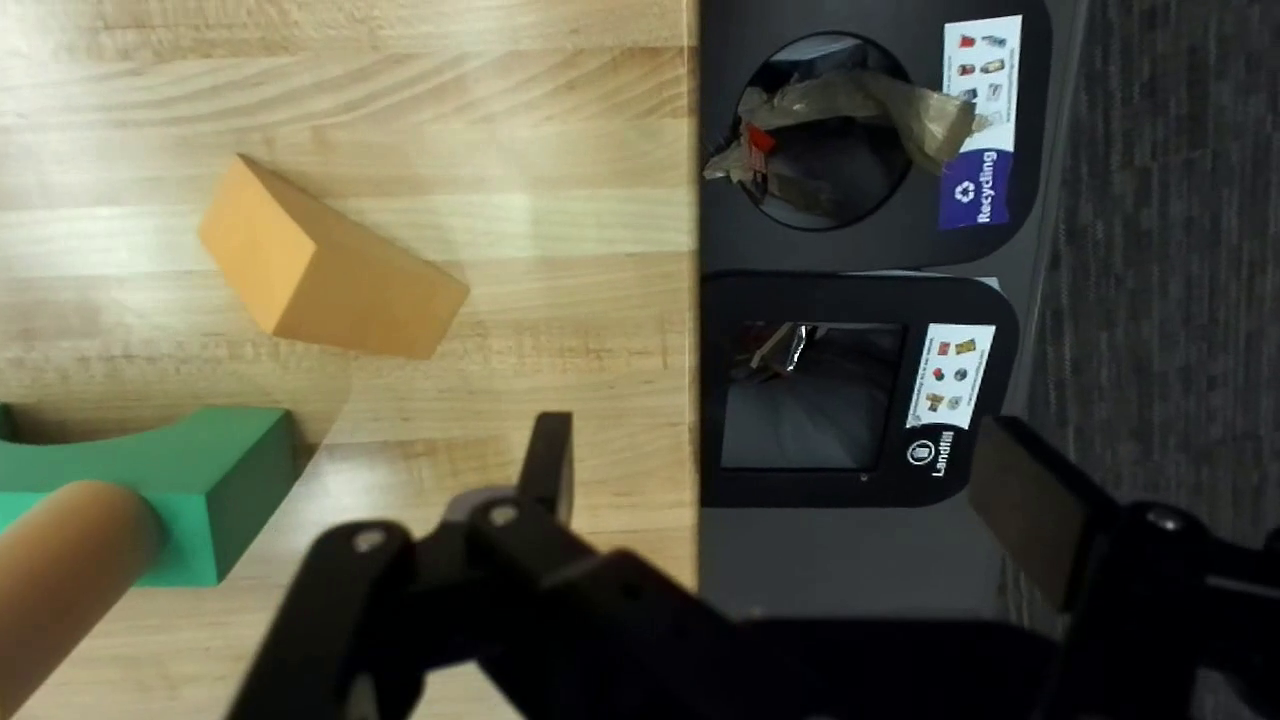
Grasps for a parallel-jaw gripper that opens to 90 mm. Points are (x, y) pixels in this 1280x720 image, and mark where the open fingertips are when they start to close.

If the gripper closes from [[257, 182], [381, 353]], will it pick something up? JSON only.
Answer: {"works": false, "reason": "slips"}

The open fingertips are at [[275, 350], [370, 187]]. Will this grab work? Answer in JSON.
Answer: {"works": true}

